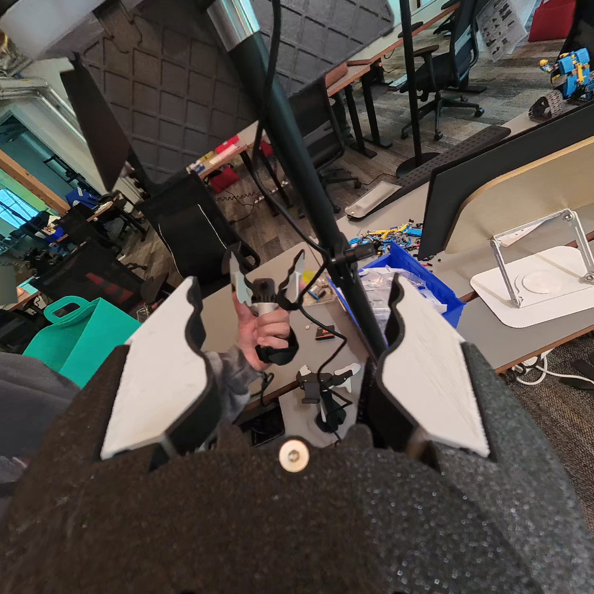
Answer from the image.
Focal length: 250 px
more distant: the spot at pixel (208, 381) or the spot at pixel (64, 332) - the spot at pixel (64, 332)
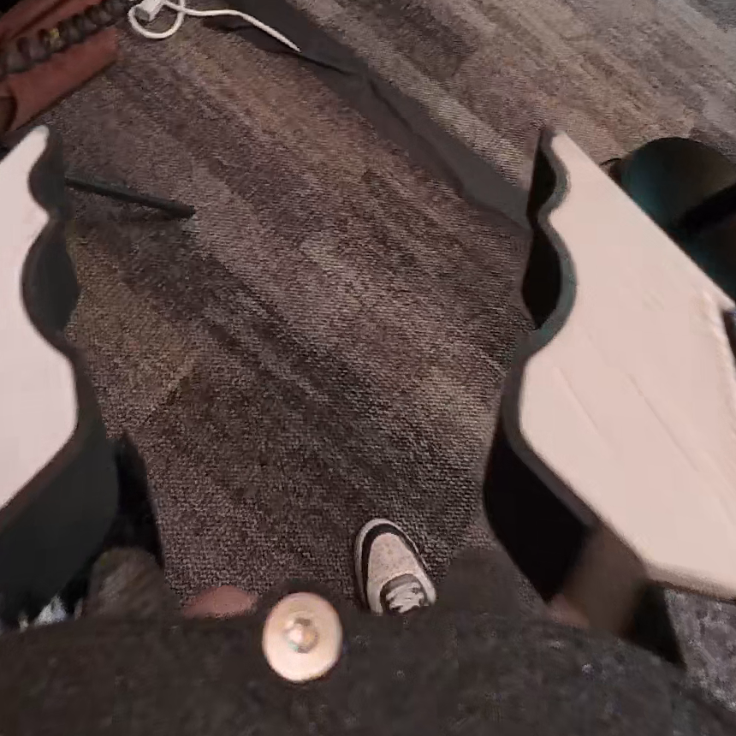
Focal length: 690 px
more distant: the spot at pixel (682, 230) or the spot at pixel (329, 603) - the spot at pixel (682, 230)
